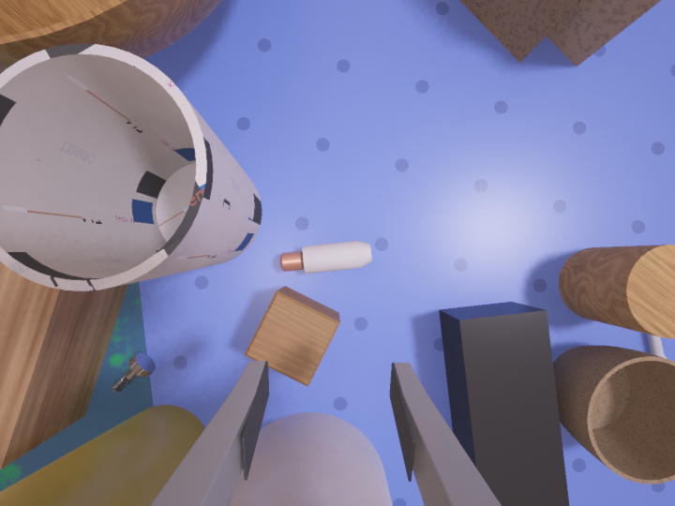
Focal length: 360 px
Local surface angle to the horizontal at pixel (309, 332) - 0 deg
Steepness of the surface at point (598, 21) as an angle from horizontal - 90 deg
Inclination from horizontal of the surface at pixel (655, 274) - 0 deg
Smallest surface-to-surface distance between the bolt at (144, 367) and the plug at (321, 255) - 10 cm
